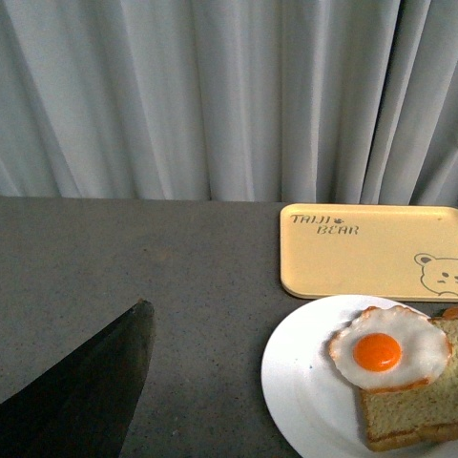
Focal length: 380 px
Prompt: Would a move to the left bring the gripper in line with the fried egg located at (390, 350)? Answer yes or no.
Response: no

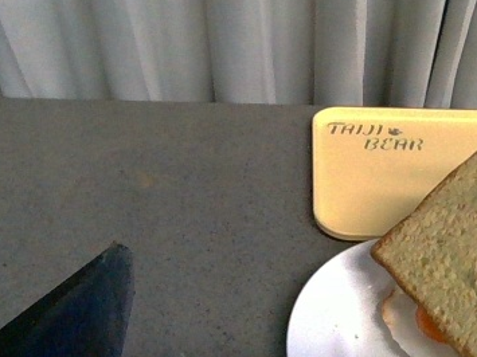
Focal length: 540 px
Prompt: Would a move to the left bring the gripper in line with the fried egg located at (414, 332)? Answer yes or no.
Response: no

